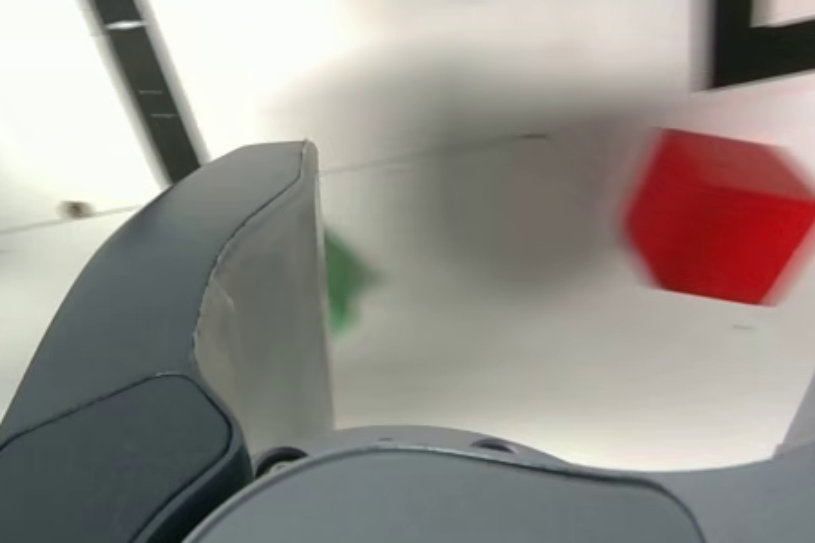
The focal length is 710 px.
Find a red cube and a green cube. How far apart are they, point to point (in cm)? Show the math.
Red cube: pixel (723, 218), depth ≈ 20.8 cm
Green cube: pixel (348, 283), depth ≈ 28.6 cm
Gap across the image ≈ 11.0 cm
Depth gap = 28.6 - 20.8 = 7.8 cm
Straight-line distance = √(gap across the image² + depth gap²) = √(11.0² + 7.8²) = 13.5 cm
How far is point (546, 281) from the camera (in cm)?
27.7
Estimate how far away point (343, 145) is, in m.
0.25
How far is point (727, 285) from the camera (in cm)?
22.1
